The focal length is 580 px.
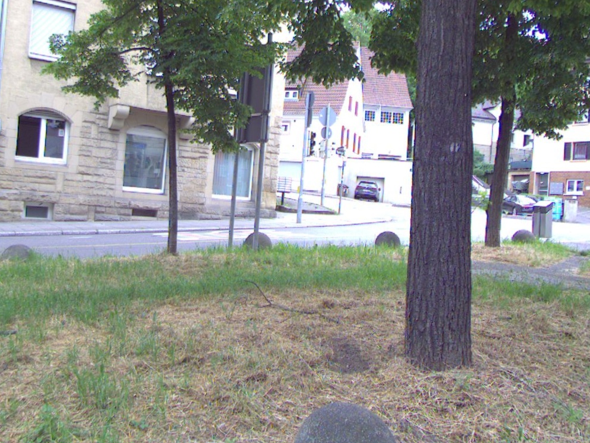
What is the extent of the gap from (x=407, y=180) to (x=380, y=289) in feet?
8.31

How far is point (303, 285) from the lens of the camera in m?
6.34

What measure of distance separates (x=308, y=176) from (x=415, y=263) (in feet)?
144

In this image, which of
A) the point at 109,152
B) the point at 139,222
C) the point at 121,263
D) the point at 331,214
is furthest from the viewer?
the point at 331,214

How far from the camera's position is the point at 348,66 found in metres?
5.77

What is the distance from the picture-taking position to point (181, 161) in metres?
19.4

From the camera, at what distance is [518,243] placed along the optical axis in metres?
13.0

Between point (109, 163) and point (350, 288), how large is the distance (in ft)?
43.8

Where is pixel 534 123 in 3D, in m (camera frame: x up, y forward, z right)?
(1.68, 10.93, 4.16)

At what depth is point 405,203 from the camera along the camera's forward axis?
4.20 meters

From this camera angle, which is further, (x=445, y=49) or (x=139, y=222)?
(x=139, y=222)

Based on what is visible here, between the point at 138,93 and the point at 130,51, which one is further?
the point at 138,93

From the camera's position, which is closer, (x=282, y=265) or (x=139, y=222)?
(x=282, y=265)

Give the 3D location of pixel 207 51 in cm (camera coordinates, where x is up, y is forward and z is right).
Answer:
(205, 718, -111)

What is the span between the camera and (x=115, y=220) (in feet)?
56.1

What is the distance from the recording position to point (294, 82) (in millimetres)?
6242

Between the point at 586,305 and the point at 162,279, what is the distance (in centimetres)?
428

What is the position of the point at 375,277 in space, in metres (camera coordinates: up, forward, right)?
(-0.60, 6.82, 0.87)

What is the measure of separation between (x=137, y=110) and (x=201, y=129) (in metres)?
10.9

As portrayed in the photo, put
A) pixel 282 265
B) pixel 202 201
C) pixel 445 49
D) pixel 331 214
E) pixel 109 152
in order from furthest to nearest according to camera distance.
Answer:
pixel 331 214, pixel 202 201, pixel 109 152, pixel 282 265, pixel 445 49

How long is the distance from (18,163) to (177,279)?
1233cm

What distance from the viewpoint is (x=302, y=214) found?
2167cm

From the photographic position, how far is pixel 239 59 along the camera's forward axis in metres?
7.48
